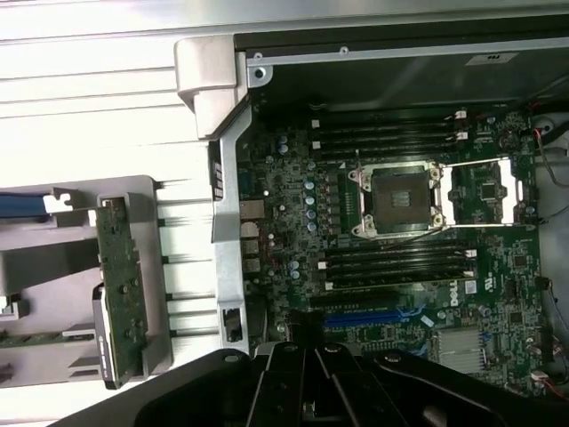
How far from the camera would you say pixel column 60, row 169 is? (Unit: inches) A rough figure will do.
14 inches or so.

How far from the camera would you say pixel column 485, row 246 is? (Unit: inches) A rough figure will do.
14 inches or so.

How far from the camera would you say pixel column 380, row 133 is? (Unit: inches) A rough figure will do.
14 inches or so.

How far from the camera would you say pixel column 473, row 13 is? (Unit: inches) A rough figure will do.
14 inches or so.

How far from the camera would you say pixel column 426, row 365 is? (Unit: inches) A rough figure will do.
4 inches or so.

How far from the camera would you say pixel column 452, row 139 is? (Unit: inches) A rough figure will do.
14 inches or so.

